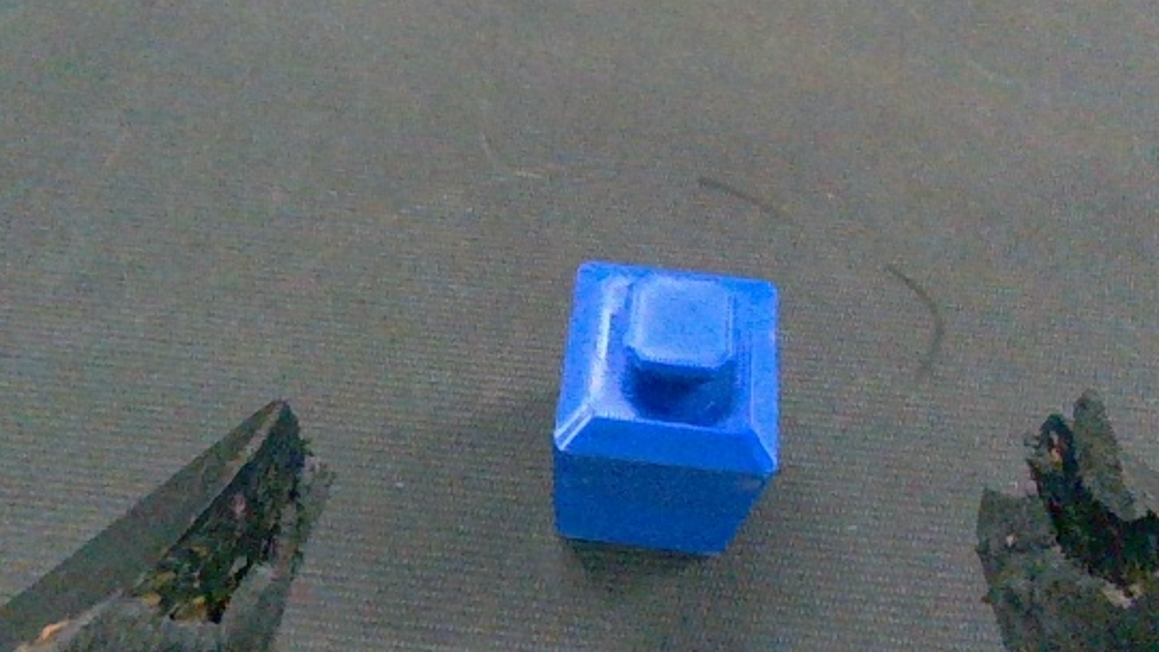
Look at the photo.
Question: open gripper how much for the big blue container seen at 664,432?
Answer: 0.044 meters

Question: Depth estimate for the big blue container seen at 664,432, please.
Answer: 0.172 meters

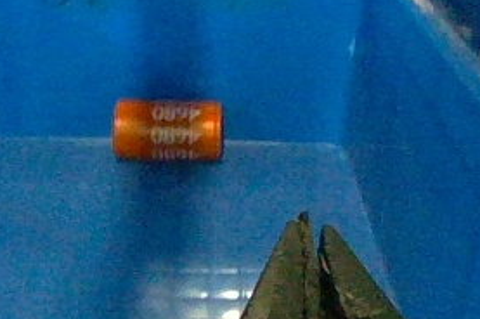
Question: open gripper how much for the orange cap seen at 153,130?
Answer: 0.043 meters

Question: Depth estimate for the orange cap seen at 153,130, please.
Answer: 0.507 meters

